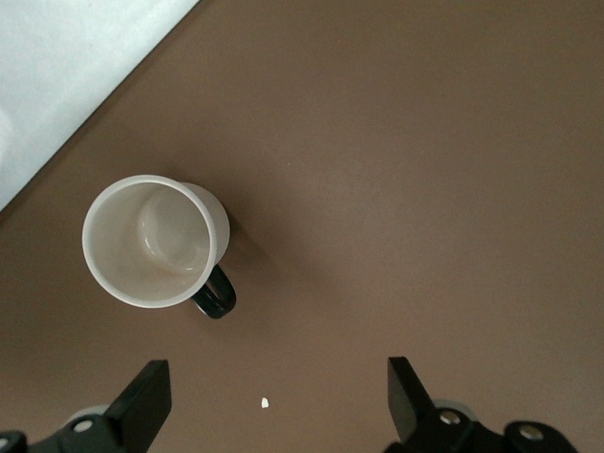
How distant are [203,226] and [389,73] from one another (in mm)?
224

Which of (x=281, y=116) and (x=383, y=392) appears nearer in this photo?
(x=281, y=116)

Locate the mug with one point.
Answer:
(153,242)

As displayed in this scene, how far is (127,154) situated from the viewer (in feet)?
1.117

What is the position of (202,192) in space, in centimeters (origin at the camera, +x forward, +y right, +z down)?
(32.4, -8.7, -3.0)

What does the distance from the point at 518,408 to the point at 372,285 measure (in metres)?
0.201

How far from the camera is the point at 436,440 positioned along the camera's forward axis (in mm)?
94

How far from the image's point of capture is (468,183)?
0.350 m

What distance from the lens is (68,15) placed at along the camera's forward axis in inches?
12.83

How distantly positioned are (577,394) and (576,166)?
0.757 feet

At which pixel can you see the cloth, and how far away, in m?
[64, 74], 0.330 m

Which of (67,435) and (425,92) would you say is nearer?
(67,435)

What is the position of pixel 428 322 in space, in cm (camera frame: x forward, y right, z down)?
(36.1, 12.5, 9.5)

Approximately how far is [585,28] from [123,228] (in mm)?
457

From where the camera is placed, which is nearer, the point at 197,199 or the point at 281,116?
the point at 197,199

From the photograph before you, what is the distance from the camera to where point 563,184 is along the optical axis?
0.352m

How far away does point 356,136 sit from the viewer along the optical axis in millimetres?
344

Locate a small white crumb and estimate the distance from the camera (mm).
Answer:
(264,402), 363 mm

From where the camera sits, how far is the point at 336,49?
337 millimetres

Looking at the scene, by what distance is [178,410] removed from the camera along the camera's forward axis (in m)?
0.364
